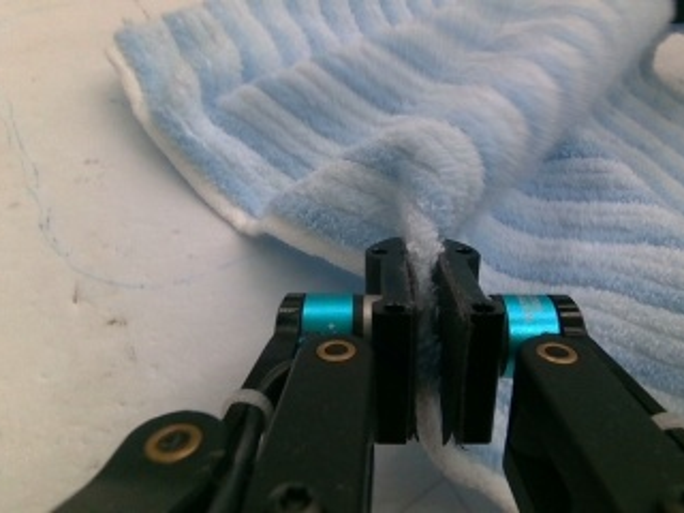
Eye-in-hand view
**Which sits in front relative to the camera, the surface at [409, 131] or the surface at [35, 458]?**
The surface at [35, 458].

**I want the one farther from the camera, the surface at [475, 142] or the surface at [112, 140].**
The surface at [112, 140].

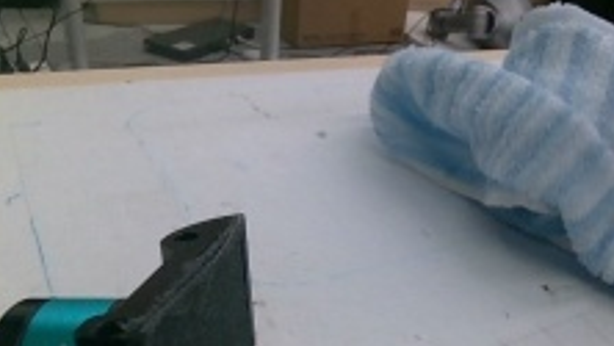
**Which sits in front relative to the camera, the surface at [349, 217] or the surface at [499, 15]?**
The surface at [349, 217].

**I want the one farther from the camera, the surface at [324, 258] or the surface at [366, 48].**
The surface at [366, 48].

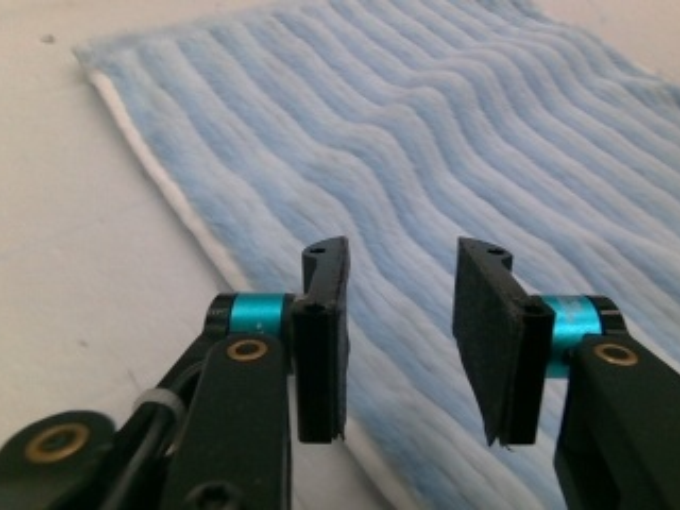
**Which sits in front relative to the camera, the surface at [457, 372] or the surface at [236, 304]?**
The surface at [236, 304].

**I want the one farther from the camera, the surface at [107, 372] or the surface at [239, 370].**
The surface at [107, 372].

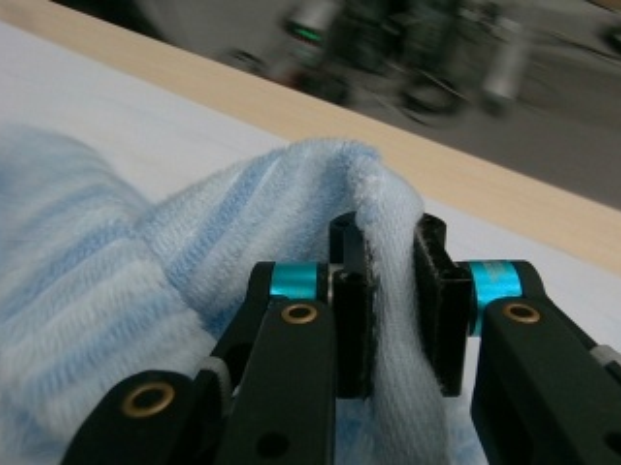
**Which sits in front relative to the camera, the surface at [367, 374] or the surface at [451, 28]?**
The surface at [367, 374].

**I want the one farther from the camera, the surface at [185, 20] or the surface at [565, 186].**
The surface at [185, 20].

